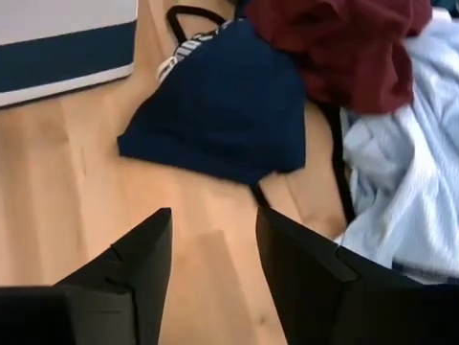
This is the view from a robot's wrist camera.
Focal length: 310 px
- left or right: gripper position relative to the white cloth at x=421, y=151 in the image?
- Left.
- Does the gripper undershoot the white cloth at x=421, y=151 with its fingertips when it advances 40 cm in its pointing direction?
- No.
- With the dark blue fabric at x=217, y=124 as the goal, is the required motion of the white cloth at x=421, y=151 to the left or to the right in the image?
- Left.
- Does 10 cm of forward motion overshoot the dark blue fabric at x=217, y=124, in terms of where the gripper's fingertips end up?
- No.
